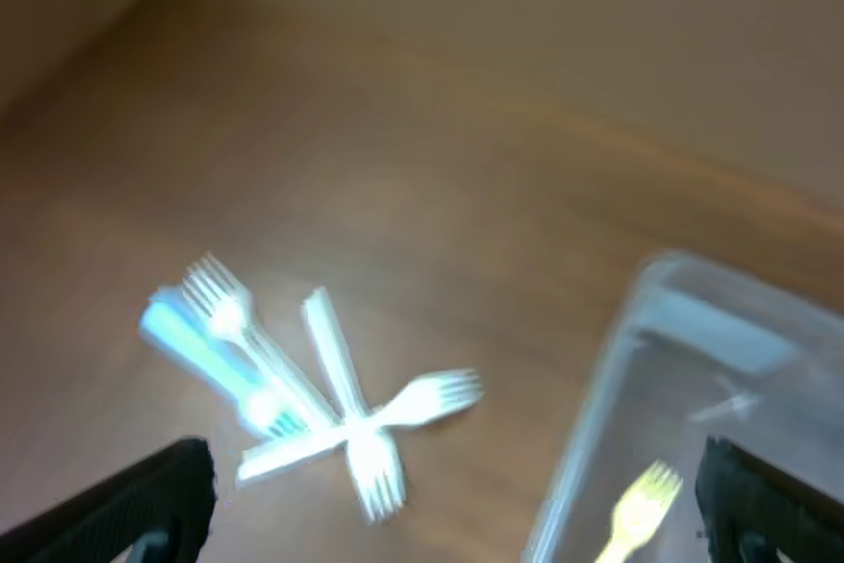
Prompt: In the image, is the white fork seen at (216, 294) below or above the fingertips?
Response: Above.

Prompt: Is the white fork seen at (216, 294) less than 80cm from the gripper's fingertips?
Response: Yes.

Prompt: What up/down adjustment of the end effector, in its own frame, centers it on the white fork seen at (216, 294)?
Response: 10.5cm down.

